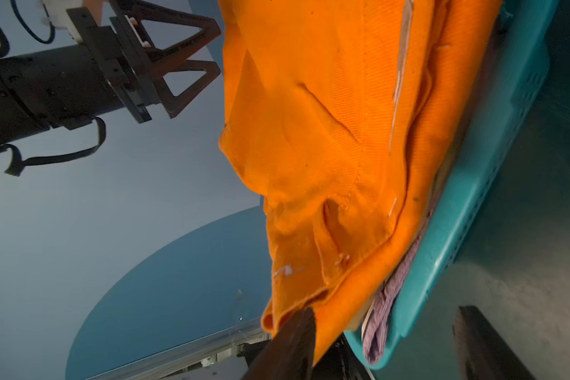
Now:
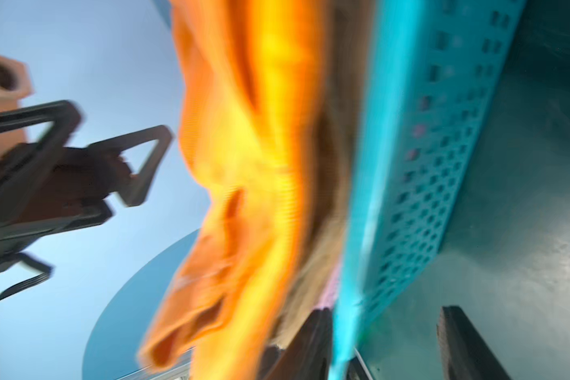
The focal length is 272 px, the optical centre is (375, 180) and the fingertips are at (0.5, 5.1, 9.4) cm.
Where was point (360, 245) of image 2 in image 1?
[440, 252]
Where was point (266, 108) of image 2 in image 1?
[414, 160]
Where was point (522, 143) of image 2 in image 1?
[533, 182]
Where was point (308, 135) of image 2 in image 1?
[432, 179]
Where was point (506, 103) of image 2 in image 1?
[523, 149]
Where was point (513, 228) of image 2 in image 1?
[521, 245]
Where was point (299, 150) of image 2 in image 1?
[427, 188]
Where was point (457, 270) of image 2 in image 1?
[471, 277]
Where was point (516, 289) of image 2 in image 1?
[520, 293]
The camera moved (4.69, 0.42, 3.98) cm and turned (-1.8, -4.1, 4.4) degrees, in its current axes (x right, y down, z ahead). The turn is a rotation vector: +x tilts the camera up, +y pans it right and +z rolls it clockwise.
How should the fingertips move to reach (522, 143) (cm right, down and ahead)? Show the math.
Same point in image 1: (533, 182)
Lens distortion: small
Corrected for the turn = (533, 182) rotated by (1.8, 4.1, -4.4) degrees = (560, 160)
Disparity in x = 560 - 522 = 38 px
Pixels from centre = 560 - 375 = 185 px
Depth = (focal length · move right - pixels from centre · move ahead) / disparity = (272 · 4.69 - 185 · 3.98) / 38 = (1275.68 - 736.3) / 38 = 539.38 / 38 = 14.2 cm
Right of the camera = (x - centre x) · depth / focal length = (522 - 375) · 14.2 / 272 = 7.7 cm
Down from the camera = (y - centre y) · depth / focal length = (143 - 180) · 14.2 / 272 = -1.9 cm
From the fingertips = (right, down, depth) - fingertips = (7.7, -1.9, 14.2) - (0.5, 5.1, 9.4) = (7.2, -7.0, 4.8) cm
Between the fingers? no
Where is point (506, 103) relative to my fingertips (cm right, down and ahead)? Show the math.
Same point in image 1: (523, 149)
Lens distortion: small
Corrected for the turn = (523, 149) rotated by (1.8, 4.1, -4.4) degrees = (547, 126)
Disparity in x = 547 - 506 = 41 px
Pixels from centre = 547 - 375 = 172 px
Depth = (focal length · move right - pixels from centre · move ahead) / disparity = (272 · 4.69 - 172 · 3.98) / 41 = (1275.68 - 684.56) / 41 = 591.12 / 41 = 14.4 cm
Right of the camera ≈ 7.0 cm
Down from the camera ≈ -3.9 cm
From the fingertips = (right, down, depth) - fingertips = (7.0, -3.9, 14.4) - (0.5, 5.1, 9.4) = (6.5, -9.0, 5.0) cm
Between the fingers? no
